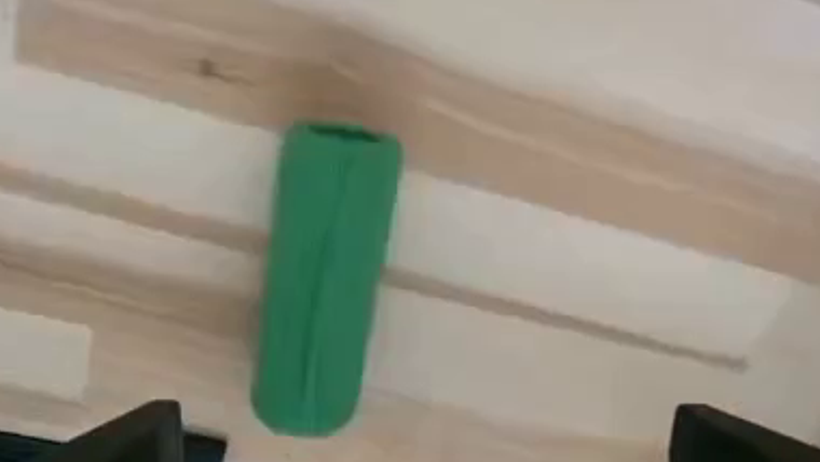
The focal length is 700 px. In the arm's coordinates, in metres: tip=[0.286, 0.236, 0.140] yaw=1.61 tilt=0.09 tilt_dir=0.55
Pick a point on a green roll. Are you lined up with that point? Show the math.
Green roll: at (342, 158)
Where the gripper would land: (381, 209)
Error right in the picture ~ -0.012 m
Error up in the picture ~ 0.015 m
Picture right, in the arm's axes = (cos(yaw), sin(yaw)) = (cos(1.61), sin(1.61)) = (-0.039, 0.999)
Picture up, in the arm's axes = (-sin(yaw), cos(yaw)) = (-0.999, -0.039)
Move = error right * picture right + error up * picture up = -0.012 * (-0.039, 0.999) + 0.015 * (-0.999, -0.039) = (-0.015, -0.013) m
New position = tip + move = (0.286, 0.236) + (-0.015, -0.013) = (0.271, 0.223) m
Distance to move = sqrt((-0.015)**2 + (-0.013)**2) = 0.01985 m
Lined up (within 0.02 m)? 0.01985 < 0.02, so yes
